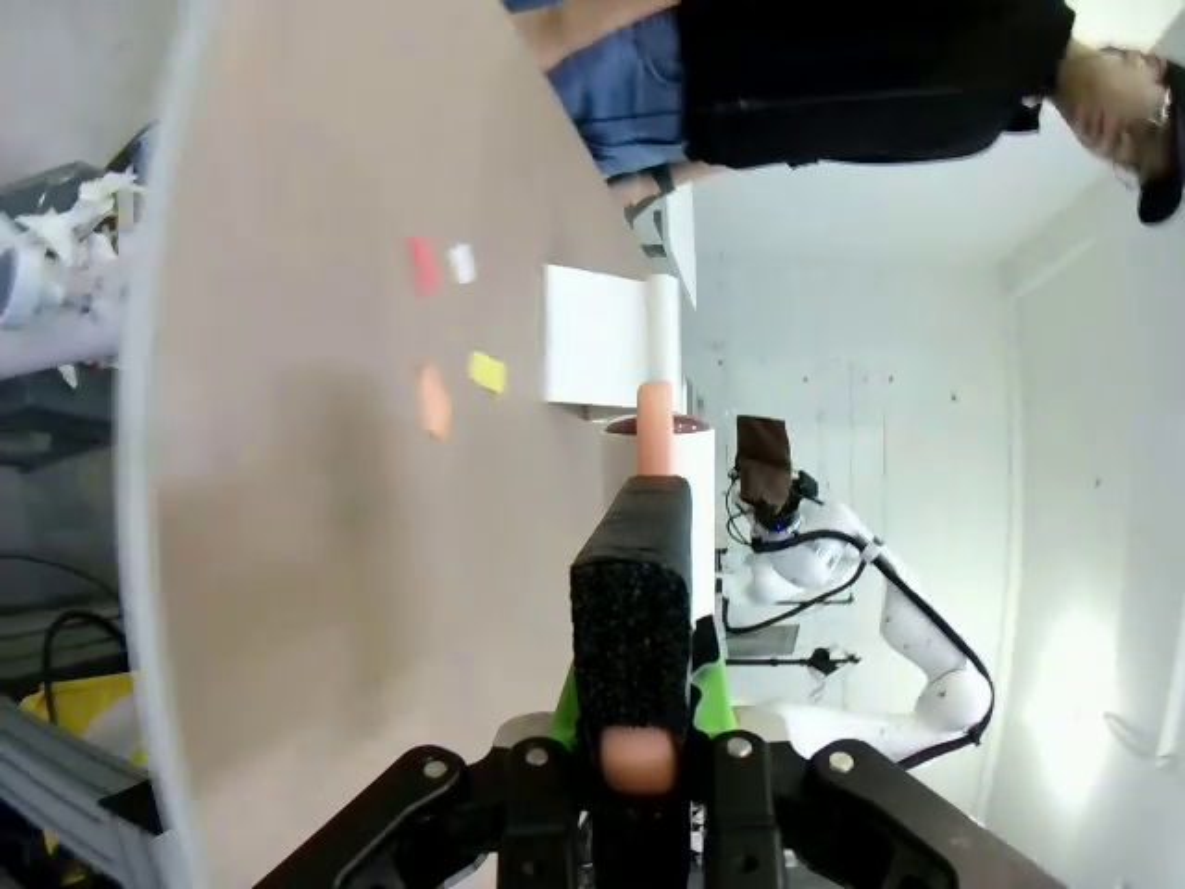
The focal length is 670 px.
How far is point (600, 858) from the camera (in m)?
0.104
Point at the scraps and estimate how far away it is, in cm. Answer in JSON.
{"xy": [436, 399], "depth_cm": 31.6}
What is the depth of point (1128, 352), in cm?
220.2
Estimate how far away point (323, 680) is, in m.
0.219
